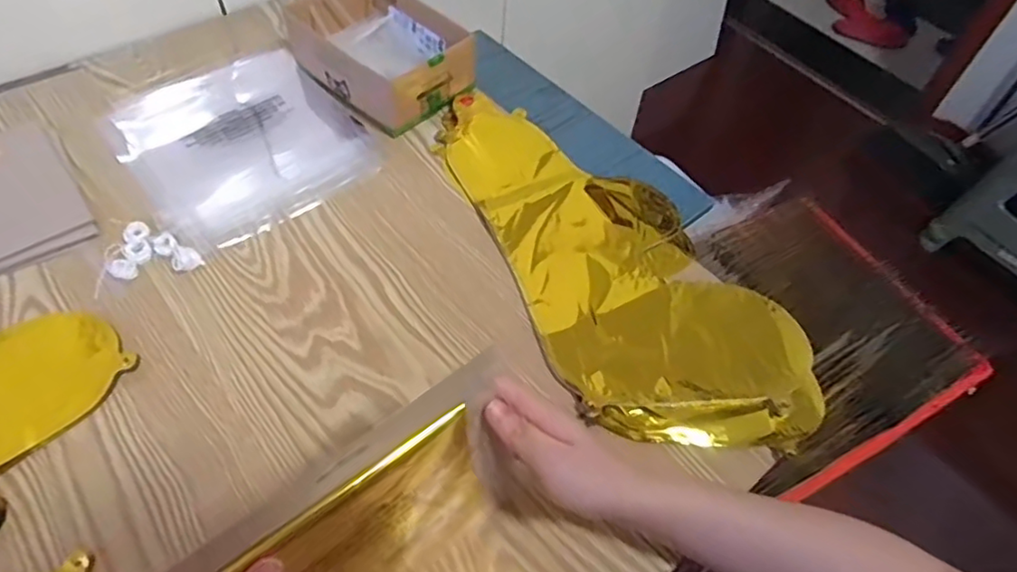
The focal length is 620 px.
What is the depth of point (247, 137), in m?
0.644
